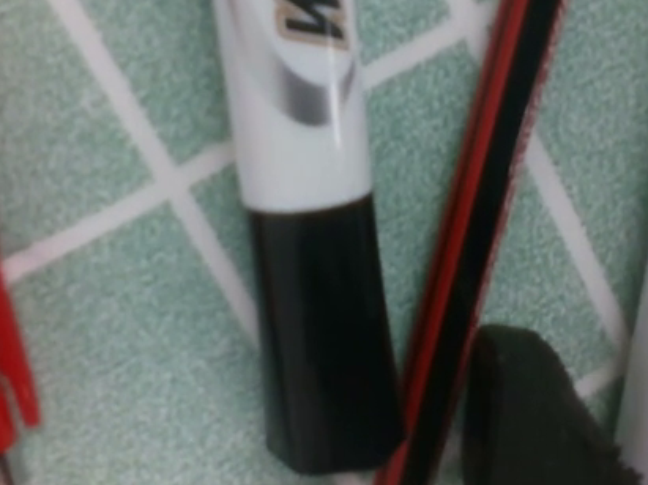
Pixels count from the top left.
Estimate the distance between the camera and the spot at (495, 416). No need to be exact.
9cm
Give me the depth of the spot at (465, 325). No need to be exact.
11cm
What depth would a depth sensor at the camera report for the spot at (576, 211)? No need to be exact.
11cm
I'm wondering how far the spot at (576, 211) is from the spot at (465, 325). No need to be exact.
2cm
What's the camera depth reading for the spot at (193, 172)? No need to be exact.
10cm
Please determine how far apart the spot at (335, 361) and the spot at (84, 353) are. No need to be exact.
3cm
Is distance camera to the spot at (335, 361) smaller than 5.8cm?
nope
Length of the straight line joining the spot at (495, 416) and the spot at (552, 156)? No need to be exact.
3cm
